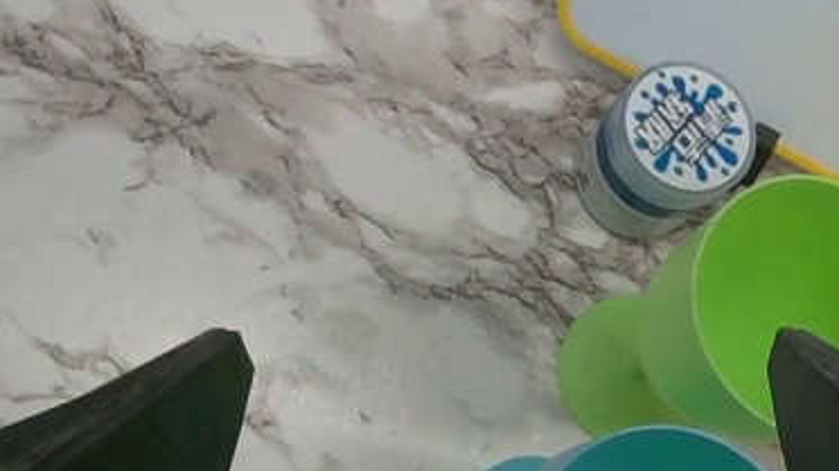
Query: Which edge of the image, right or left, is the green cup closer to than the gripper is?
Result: right
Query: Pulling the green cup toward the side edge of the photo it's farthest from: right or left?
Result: left
